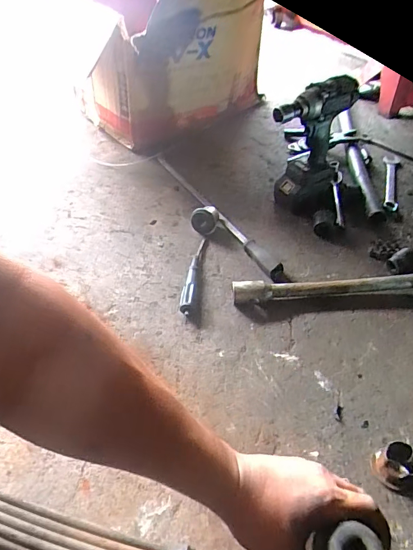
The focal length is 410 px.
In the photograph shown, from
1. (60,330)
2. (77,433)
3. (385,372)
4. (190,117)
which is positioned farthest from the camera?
(190,117)

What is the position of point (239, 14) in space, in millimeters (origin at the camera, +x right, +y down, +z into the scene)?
(81, -636, 1005)

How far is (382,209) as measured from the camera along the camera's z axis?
889 mm

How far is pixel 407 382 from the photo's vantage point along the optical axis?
614 millimetres

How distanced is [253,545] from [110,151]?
998 millimetres

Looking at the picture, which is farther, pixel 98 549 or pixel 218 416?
pixel 218 416

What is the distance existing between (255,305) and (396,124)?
0.787m

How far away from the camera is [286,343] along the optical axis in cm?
66.4

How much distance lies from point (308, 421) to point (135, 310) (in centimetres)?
33.9

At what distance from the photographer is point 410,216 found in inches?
35.26

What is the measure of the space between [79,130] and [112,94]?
0.248 metres

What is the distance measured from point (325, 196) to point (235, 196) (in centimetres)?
22.6

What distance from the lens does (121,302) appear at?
2.402 ft

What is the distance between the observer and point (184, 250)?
82.6 centimetres

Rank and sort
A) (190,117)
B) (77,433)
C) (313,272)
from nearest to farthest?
(77,433), (313,272), (190,117)

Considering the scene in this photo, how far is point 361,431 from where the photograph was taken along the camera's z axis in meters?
0.557

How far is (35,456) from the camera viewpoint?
0.547 metres

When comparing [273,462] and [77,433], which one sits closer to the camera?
[77,433]

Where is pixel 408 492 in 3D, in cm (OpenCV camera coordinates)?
(25.1, 27.0, 50.4)

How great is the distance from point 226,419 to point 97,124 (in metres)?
0.950

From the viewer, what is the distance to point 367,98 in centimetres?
132.1

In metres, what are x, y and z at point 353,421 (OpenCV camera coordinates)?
(0.206, 0.205, 0.569)

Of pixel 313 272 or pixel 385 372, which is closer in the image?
pixel 385 372
